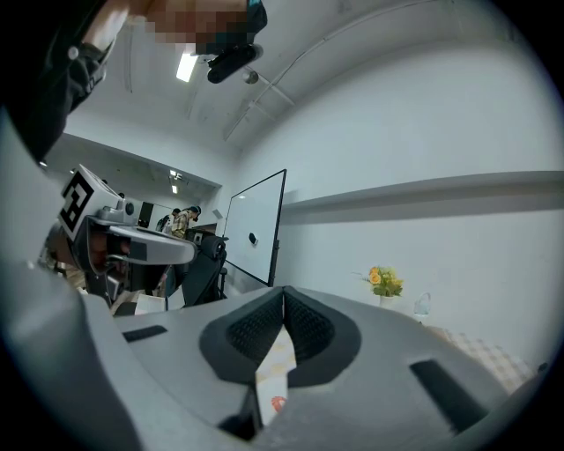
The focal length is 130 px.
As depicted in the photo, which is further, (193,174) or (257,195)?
(193,174)

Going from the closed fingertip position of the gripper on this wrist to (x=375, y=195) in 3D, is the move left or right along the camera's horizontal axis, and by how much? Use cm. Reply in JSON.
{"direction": "right", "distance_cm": 57.9}

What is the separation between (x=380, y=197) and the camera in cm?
73.6

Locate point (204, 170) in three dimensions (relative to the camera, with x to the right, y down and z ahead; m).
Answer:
(-1.564, -1.004, 2.297)

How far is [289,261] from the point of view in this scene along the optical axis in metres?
1.21

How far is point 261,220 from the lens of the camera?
3.685 feet

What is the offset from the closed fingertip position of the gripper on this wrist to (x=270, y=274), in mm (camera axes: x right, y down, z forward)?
(-80, 314, 773)

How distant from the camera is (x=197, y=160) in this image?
2.21 meters

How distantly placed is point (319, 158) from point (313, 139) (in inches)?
10.40

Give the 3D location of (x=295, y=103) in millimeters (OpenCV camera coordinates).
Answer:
(173, -1685, 1527)

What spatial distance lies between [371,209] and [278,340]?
0.88 m

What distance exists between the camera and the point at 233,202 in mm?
1793

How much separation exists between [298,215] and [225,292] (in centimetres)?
197.6

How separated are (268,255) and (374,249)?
0.71m

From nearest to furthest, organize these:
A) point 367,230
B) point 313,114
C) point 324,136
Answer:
point 367,230 → point 324,136 → point 313,114

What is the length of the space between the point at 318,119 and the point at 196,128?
8.348 ft

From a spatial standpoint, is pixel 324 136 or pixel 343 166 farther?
pixel 324 136

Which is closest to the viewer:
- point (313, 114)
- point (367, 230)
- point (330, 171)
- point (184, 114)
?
point (367, 230)

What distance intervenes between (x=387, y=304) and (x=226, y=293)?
7.748 ft

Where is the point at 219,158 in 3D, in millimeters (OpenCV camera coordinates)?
(-1344, -1338, 2498)

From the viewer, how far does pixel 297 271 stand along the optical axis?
1.11 m

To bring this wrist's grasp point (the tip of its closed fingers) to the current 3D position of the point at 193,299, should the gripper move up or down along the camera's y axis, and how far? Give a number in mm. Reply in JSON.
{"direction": "down", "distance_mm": 403}

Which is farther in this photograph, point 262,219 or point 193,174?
point 193,174

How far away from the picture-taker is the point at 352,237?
831 millimetres

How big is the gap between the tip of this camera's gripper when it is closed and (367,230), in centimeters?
85.5

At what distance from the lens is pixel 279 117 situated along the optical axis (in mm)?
1758

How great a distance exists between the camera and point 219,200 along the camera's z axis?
2.50 meters
